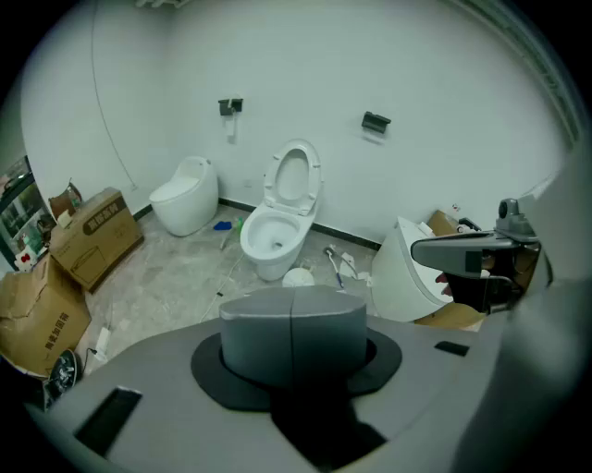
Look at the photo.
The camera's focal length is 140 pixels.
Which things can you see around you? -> Toilets, cardboard boxes, dark wall holders, a tiled floor, grey robot parts
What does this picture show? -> It shows a wide-angle view of a pale-walled room with white toilets, cardboard boxes and a few items scattered on a grey floor, with grey robot parts in the foreground.
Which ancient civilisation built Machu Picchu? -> The Inca
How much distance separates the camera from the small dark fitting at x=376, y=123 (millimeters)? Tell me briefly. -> The small dark fitting at x=376, y=123 has a depth from the camera of 707 millimetres.
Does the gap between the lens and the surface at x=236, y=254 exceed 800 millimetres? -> yes
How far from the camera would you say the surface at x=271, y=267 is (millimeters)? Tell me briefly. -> The estimated depth of the surface at x=271, y=267 from the camera is 886 millimetres.
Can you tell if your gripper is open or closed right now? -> I can't tell for sure, because the view doesn't clearly show both of my gripper's jaws.
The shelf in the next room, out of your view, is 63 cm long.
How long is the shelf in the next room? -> The shelf in the next room is 63 cm long.
